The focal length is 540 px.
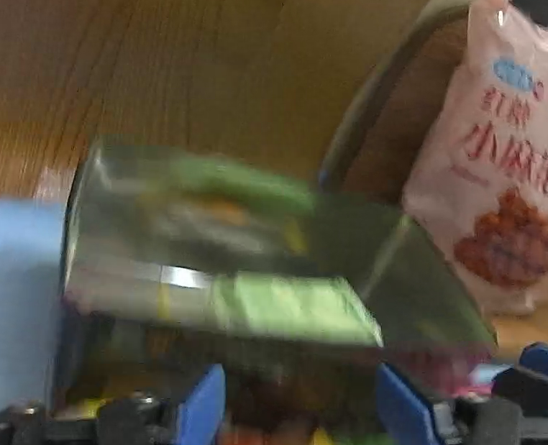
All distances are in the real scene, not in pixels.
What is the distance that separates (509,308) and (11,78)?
42.3 centimetres

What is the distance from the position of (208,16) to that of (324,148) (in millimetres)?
153

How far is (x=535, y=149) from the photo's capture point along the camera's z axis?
1.207 feet

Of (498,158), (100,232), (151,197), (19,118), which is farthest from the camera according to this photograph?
(498,158)

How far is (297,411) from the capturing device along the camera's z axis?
0.225 m

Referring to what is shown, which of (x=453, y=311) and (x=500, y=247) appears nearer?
(x=453, y=311)

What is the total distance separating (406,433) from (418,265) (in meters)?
0.180

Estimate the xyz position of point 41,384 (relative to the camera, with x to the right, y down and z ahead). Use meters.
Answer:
(-0.107, 0.072, 0.220)

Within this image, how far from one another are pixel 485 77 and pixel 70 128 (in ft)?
0.944

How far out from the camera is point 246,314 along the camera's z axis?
0.192m

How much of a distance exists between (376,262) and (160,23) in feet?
0.632

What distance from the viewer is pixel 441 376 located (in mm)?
235

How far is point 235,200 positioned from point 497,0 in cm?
23.9

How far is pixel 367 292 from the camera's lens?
0.237 m

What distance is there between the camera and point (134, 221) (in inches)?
8.47

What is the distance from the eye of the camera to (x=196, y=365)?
0.630ft

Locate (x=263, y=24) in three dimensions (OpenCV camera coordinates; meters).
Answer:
(-0.008, -0.127, 0.328)

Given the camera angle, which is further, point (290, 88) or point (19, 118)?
point (290, 88)

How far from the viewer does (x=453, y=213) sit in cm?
38.8

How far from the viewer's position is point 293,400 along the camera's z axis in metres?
0.218

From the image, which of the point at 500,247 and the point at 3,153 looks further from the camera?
the point at 500,247

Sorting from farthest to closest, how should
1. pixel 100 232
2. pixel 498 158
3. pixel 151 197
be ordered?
1. pixel 498 158
2. pixel 151 197
3. pixel 100 232

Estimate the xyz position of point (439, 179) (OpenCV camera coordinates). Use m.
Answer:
(0.122, -0.033, 0.383)
